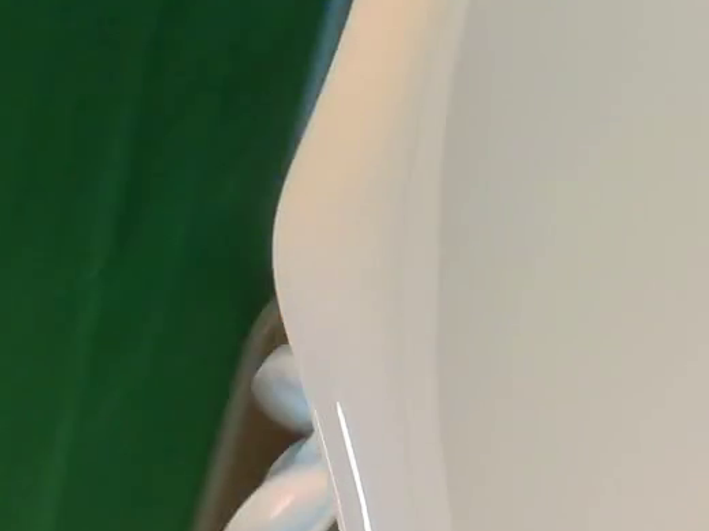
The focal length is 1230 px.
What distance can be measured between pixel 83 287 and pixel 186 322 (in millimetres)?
56

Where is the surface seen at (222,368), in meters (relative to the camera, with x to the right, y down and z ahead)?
(-0.068, 0.054, 0.669)

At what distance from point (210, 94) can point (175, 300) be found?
119 mm

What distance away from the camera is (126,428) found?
0.630m

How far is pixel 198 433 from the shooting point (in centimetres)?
65.3

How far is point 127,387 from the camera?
2.085ft

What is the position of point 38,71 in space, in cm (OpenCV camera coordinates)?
(-15.3, -9.6, 64.0)

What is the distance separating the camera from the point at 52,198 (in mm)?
630

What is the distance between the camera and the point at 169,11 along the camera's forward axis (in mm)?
693

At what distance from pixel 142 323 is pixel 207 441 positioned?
69 millimetres

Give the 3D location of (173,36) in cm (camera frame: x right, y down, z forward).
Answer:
(-9.6, -12.5, 69.1)

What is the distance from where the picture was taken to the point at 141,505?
628 mm

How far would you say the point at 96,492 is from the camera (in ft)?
2.021

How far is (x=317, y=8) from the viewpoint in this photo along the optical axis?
75.9 centimetres

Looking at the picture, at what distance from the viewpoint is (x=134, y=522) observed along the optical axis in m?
0.624

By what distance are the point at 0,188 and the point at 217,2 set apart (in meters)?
0.174
